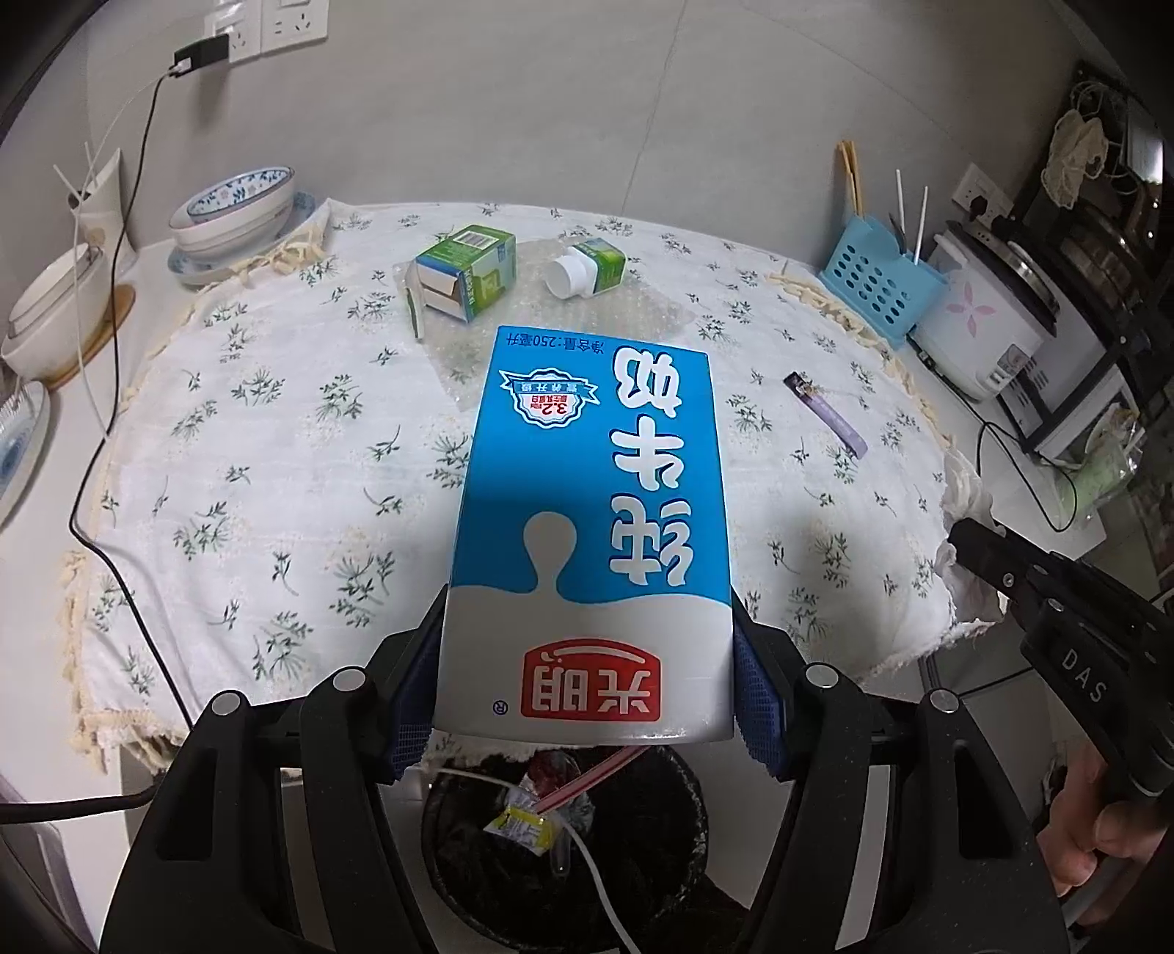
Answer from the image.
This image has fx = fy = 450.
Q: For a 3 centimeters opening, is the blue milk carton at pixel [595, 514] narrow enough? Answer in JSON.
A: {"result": false}
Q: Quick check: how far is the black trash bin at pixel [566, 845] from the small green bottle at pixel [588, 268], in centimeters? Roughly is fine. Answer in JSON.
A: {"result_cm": 71}
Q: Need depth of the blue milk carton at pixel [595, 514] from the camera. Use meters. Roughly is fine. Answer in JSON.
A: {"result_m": 0.10}
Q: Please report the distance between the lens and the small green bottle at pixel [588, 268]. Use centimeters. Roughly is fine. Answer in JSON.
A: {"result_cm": 35}
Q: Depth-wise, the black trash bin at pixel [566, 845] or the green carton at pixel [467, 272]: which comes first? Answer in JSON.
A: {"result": "green carton"}
